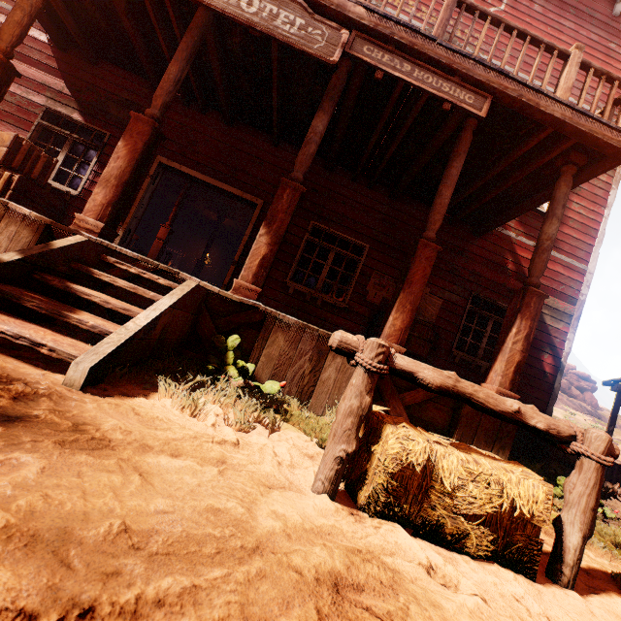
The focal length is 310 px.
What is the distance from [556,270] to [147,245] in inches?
744

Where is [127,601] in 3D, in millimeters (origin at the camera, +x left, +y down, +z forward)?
(437, 695, 743)

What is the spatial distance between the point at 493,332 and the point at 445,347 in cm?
397

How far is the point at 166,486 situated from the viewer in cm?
125

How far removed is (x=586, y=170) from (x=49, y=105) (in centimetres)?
999

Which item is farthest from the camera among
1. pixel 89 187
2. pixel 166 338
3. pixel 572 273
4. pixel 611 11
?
pixel 611 11

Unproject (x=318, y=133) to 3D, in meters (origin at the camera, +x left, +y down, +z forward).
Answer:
(-0.11, -2.39, 4.19)

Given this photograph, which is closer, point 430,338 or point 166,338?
point 166,338

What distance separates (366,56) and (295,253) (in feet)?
12.0

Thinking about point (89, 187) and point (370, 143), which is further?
point (89, 187)

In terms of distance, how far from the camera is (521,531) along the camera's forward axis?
1774 mm

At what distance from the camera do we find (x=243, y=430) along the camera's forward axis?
2.22 m

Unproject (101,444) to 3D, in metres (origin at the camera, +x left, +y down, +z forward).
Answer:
(0.92, 0.59, 1.36)

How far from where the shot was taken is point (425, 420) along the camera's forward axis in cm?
409

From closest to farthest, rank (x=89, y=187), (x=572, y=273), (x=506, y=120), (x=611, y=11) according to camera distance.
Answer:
(x=506, y=120) < (x=89, y=187) < (x=572, y=273) < (x=611, y=11)

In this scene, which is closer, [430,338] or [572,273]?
[430,338]

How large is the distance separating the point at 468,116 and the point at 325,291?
524 inches

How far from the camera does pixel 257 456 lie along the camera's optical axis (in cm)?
189

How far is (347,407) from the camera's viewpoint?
5.81 feet

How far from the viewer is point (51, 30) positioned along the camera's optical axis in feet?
20.3

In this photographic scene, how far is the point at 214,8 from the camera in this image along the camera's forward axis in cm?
359

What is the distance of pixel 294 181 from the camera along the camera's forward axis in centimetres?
407

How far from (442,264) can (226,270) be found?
13.9 meters
